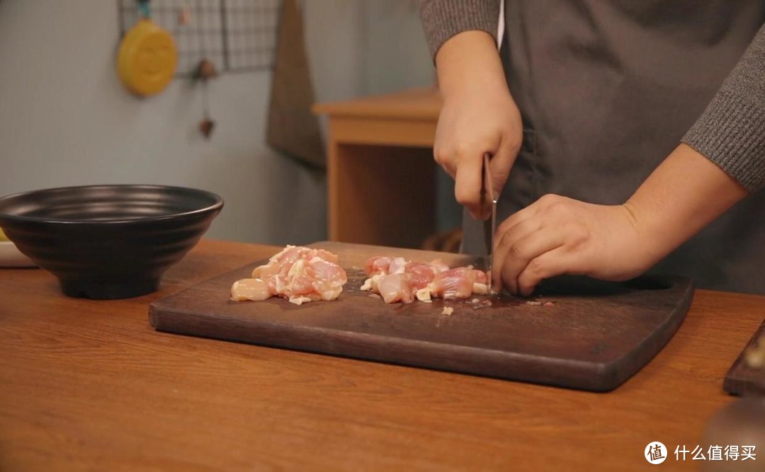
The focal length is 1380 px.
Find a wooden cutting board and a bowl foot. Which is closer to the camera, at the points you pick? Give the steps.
Wooden cutting board: pixel (459, 337), depth ~ 109.6 cm
Bowl foot: pixel (108, 289), depth ~ 127.1 cm
Depths: 109.6 < 127.1
Closer to the camera: wooden cutting board
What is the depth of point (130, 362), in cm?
111.1
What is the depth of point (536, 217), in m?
1.21
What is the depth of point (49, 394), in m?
1.05
